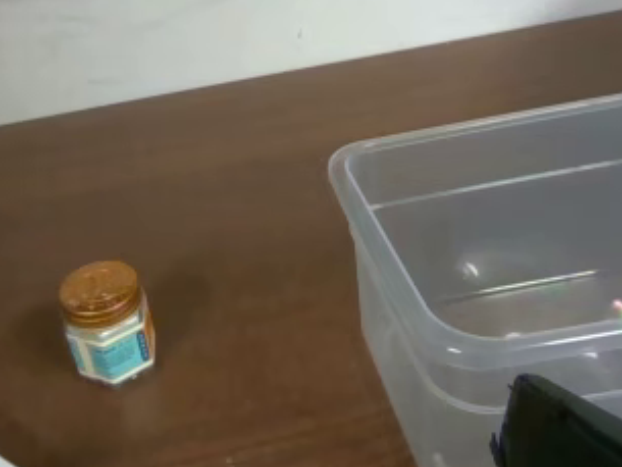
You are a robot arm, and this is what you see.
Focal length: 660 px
distance from the point at <164, 412> to the point at <563, 361> (cm): 18
the point at <561, 121> observed depth (cm): 34
the point at <347, 402> observed depth (cm): 32
the point at <563, 361> depth from viewpoint (cm): 23
distance camera to the point at <288, 33> (cm): 61
